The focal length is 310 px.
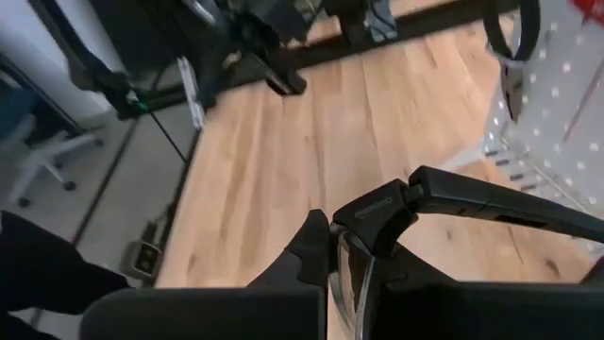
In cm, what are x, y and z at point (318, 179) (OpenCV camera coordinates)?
(1.8, 1.5, 49.1)

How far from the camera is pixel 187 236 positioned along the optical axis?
0.51 meters

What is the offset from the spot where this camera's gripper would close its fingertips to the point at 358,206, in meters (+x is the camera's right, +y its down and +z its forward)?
(0.005, -0.008, -0.016)

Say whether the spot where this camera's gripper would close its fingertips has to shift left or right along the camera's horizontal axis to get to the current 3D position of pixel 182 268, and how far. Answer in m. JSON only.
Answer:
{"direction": "left", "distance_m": 0.203}

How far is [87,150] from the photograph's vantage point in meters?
2.32

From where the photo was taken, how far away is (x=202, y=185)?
22.37 inches

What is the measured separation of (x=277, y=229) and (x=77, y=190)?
2.17 metres

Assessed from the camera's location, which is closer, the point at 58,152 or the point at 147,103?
the point at 147,103

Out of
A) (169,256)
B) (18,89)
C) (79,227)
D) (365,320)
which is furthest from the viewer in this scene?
(18,89)

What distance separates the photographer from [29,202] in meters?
2.12

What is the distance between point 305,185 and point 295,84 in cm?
17.6

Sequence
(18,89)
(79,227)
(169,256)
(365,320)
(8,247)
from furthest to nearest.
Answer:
(18,89) > (79,227) > (8,247) > (169,256) > (365,320)

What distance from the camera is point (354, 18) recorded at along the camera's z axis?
609 mm

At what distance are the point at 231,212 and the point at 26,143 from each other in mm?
2647

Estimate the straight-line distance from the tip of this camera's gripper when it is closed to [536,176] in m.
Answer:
0.30

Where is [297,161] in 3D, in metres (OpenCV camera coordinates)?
(-0.017, -0.015, 0.528)

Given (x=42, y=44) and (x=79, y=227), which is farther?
(x=42, y=44)

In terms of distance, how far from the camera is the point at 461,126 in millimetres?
466

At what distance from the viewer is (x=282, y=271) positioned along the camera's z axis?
0.210ft

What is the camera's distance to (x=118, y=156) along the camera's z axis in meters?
2.14

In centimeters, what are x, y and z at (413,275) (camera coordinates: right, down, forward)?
(2.2, 2.1, 6.2)

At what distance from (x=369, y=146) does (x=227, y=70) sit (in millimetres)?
259

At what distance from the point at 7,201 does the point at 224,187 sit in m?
2.48

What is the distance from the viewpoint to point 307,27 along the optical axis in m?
0.31

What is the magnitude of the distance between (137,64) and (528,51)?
3294mm

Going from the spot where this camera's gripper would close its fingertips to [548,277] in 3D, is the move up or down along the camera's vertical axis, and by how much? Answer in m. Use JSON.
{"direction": "down", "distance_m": 0.094}

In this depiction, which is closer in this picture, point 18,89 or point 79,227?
point 79,227
